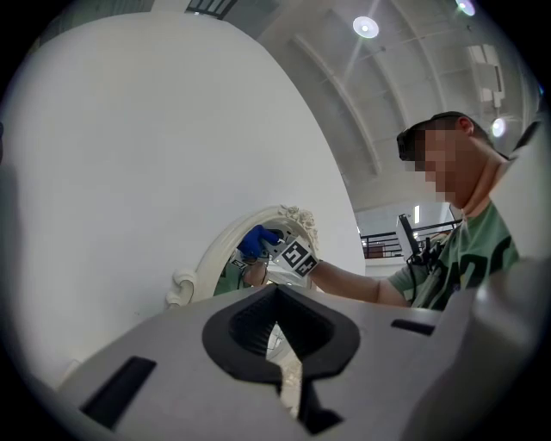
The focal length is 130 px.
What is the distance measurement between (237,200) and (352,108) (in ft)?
16.416

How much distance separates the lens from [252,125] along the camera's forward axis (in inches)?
20.91

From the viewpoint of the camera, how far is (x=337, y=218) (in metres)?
1.041

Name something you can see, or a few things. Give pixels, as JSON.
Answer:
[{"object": "mirror", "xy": [215, 259]}]

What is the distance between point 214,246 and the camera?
32.2 centimetres

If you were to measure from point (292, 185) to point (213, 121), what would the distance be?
1.479 feet

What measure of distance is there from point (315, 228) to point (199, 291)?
521 millimetres

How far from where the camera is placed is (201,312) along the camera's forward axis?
0.062 metres

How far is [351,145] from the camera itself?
3793 millimetres

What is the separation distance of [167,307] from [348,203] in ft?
5.570

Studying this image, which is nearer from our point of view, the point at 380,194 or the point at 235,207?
the point at 235,207

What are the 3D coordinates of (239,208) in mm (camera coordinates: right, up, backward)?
(-119, 36, -415)

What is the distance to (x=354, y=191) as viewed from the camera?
467.3cm

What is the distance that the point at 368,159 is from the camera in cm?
382.4

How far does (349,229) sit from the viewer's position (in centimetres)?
127.1

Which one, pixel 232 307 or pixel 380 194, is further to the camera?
pixel 380 194

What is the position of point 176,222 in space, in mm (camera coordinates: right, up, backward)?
(-250, -7, -279)

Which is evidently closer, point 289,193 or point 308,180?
point 289,193
